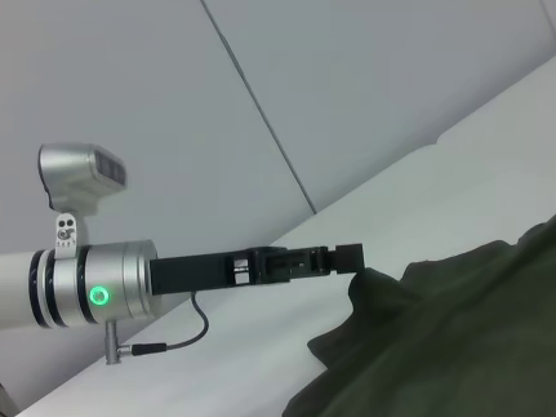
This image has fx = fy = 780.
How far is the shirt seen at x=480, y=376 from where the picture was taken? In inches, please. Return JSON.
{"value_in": 18.7}
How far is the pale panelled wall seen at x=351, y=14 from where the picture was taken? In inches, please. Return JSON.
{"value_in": 35.9}
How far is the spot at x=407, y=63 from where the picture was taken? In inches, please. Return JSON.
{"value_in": 37.3}
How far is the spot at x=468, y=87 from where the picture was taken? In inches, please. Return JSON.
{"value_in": 38.5}
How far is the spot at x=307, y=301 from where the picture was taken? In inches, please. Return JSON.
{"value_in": 28.4}
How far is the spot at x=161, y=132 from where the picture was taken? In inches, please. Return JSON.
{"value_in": 34.1}
